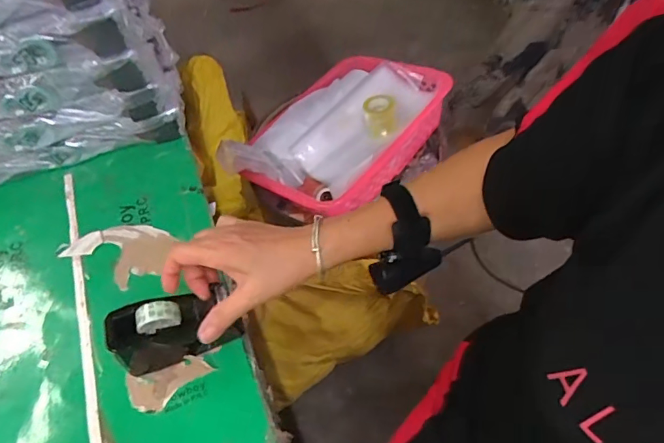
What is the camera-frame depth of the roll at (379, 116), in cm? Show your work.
Edges: (379, 94), (379, 138)
Real span across the view ~ 7.4 cm
Span in the image = 138 - 94 = 44 px
Focal length ~ 460 px
Distance = focal length * real span / span in the image = 460 * 7.4 / 44 = 77.4 cm
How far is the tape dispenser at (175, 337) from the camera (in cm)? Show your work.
Edges: (121, 364), (239, 320)
Real span across the view ~ 12.2 cm
Span in the image = sqrt((239 - 121)**2 + (364 - 320)**2) = 126 px
Distance = focal length * real span / span in the image = 460 * 12.2 / 126 = 44.5 cm
